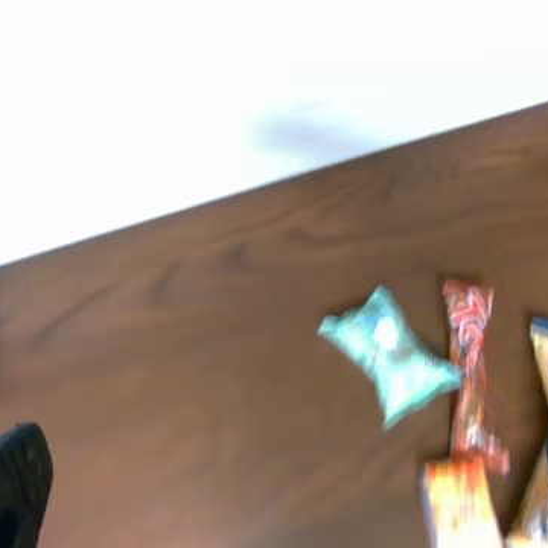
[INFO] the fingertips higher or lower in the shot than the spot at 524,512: higher
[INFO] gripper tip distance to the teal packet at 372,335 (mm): 385
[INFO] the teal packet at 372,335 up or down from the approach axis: down
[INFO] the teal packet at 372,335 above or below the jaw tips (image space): above
